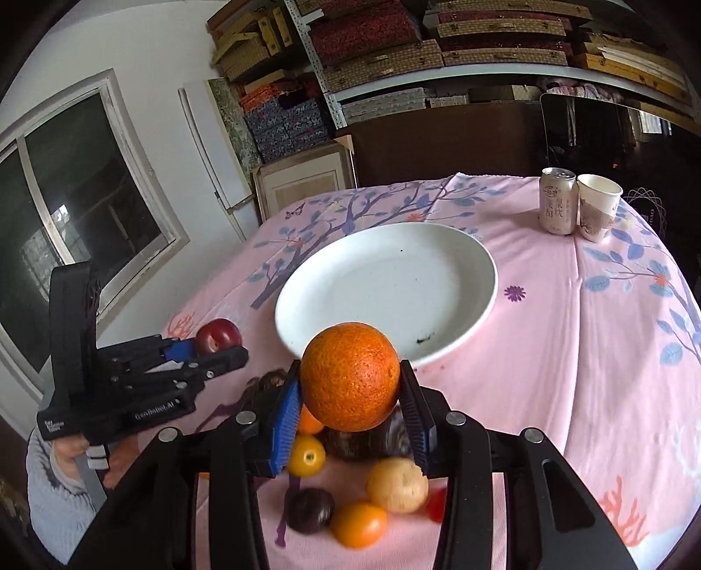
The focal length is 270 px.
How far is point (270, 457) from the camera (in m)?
0.06
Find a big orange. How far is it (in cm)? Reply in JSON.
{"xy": [349, 372], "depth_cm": 9.5}
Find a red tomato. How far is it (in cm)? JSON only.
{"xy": [217, 335], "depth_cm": 18.9}
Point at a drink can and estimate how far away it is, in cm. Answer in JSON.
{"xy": [558, 189], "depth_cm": 26.2}
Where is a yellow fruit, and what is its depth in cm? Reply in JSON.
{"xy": [398, 486], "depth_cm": 13.4}
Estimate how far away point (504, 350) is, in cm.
21.8
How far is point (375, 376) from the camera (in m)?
0.10
